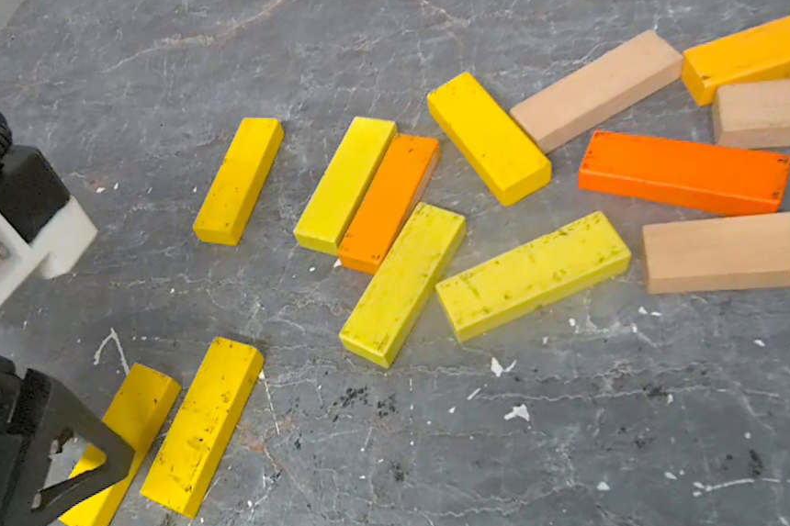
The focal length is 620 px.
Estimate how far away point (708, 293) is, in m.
0.29
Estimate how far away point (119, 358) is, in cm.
38.6
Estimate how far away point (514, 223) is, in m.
0.34
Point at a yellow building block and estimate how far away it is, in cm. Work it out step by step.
Position in the image: (395, 297)
Opposite edges: (362, 356), (444, 209)
Apparent span = sqrt((444 - 362)**2 + (356 - 209)**2) = 168 px
Real span ~ 9.2 cm
Distance from the camera = focal length * real span / apparent span = 620 * 9.2 / 168 = 34.0 cm
